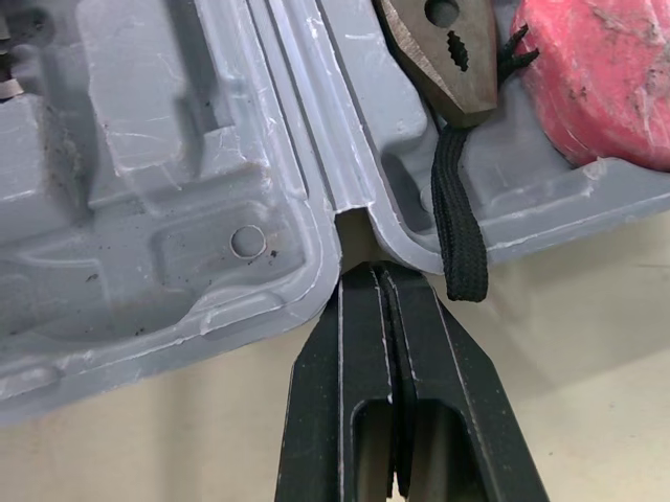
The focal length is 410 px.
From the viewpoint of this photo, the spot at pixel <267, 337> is 8.2 centimeters away.
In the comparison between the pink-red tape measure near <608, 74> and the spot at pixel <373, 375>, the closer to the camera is the spot at pixel <373, 375>.
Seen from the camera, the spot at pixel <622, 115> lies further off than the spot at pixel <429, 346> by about 2.0 centimeters.
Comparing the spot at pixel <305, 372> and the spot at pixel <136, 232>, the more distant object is the spot at pixel <136, 232>.
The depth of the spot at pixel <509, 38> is 9.8 centimeters.
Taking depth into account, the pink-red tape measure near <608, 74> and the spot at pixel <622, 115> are 0.9 centimeters apart.
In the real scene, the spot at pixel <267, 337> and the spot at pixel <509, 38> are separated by 9.0 centimeters, point to point.
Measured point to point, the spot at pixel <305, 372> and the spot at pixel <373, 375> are 1.1 centimeters apart.
